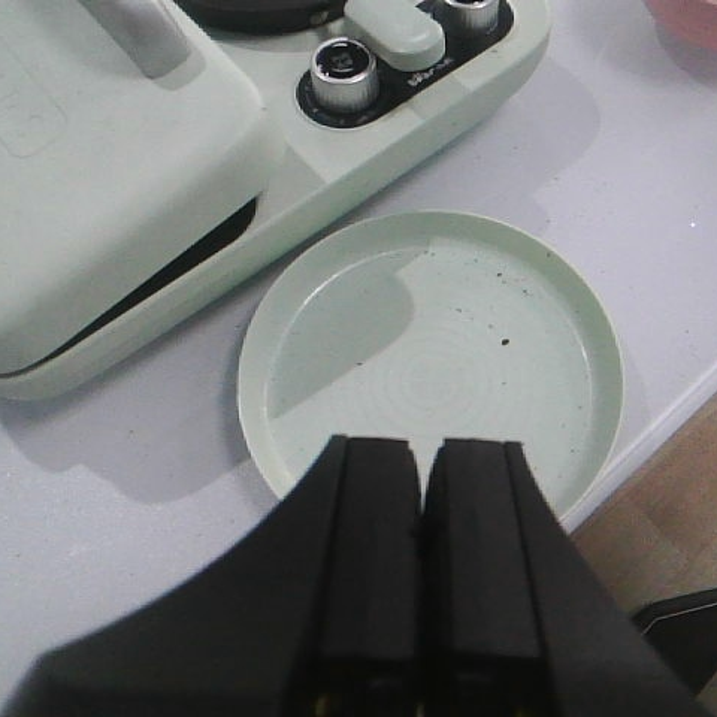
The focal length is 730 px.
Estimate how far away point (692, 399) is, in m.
0.367
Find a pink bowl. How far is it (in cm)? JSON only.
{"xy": [710, 23], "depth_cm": 42.7}
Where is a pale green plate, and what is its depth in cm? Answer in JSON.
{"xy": [427, 327], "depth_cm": 38.1}
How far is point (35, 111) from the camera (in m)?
0.307
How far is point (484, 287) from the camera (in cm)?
39.2
